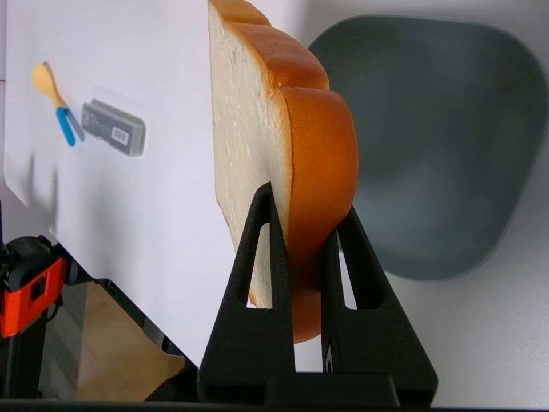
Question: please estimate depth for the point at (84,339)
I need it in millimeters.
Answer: 2178mm

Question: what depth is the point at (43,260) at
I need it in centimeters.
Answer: 56.8cm

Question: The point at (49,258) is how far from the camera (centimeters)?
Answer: 57.4cm

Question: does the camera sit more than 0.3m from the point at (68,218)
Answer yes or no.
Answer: yes

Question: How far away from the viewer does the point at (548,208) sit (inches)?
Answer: 7.6in

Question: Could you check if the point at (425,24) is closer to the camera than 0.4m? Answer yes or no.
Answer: yes

